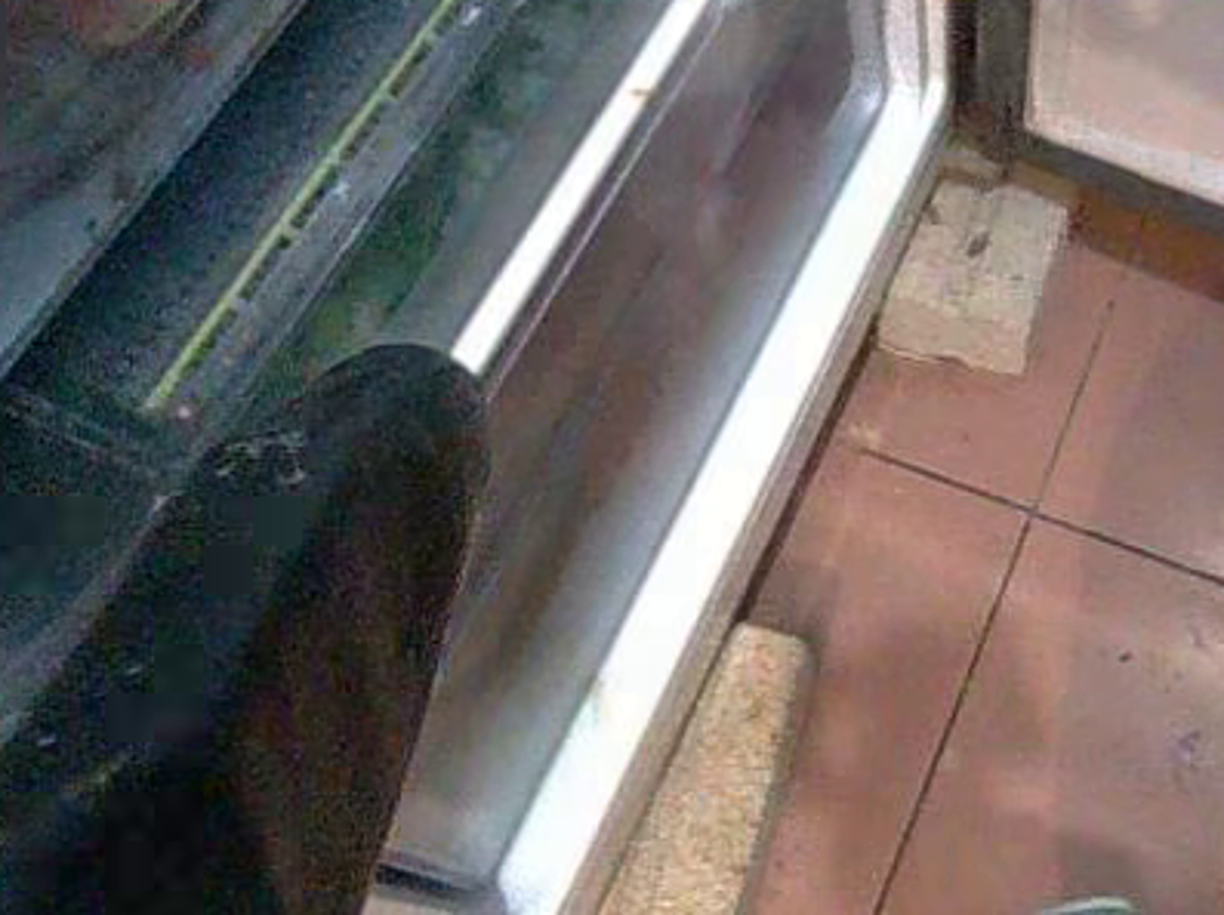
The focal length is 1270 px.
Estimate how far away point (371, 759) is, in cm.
7.8
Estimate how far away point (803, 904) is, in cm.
65.0
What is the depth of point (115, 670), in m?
0.060
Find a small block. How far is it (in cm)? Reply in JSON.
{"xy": [972, 275], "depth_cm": 74.9}
